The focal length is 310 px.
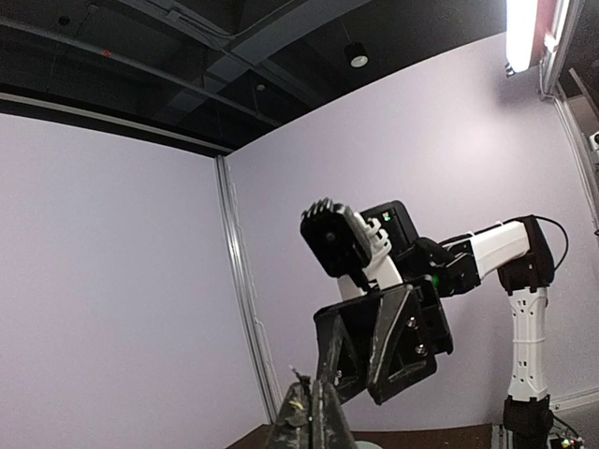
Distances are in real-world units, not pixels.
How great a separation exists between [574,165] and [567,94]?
0.166 m

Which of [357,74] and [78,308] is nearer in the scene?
[78,308]

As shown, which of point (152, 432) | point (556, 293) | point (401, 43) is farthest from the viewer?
point (401, 43)

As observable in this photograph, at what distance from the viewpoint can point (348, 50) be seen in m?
2.166

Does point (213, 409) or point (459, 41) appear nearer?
point (213, 409)

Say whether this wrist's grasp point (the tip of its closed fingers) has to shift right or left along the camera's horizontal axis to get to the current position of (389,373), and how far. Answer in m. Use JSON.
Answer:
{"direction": "right", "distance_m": 0.054}

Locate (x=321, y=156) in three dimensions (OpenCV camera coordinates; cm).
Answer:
(3.6, -22.0, 88.2)

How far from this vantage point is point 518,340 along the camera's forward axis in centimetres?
42.5

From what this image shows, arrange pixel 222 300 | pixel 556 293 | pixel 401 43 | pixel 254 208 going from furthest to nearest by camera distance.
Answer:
pixel 401 43 > pixel 254 208 > pixel 222 300 > pixel 556 293

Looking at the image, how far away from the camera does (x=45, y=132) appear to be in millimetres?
566

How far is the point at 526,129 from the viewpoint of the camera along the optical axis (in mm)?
592

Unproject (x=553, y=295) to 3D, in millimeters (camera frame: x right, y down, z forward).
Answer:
(558, 140, 560)

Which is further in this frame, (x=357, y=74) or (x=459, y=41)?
(x=357, y=74)

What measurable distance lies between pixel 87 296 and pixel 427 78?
0.997 m

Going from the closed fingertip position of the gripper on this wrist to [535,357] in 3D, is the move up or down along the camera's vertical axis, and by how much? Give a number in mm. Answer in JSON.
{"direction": "down", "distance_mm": 148}

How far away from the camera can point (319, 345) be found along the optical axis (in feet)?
0.676

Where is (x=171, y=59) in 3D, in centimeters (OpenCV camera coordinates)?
(-133.7, -169.9, 255.3)

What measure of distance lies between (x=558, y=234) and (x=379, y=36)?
2.802 meters

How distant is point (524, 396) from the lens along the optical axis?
38.7 cm

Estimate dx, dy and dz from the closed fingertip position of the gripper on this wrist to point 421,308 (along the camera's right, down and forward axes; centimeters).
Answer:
(8.2, 0.2, 12.3)

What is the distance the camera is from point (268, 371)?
971 mm

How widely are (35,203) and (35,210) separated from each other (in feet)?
0.058

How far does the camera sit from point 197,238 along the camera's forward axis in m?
0.934

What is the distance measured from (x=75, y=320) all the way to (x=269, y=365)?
62.3cm

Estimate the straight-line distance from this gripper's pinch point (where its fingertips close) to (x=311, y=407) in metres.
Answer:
0.020

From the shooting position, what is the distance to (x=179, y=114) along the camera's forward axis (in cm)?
287.9

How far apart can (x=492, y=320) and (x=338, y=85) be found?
3479mm
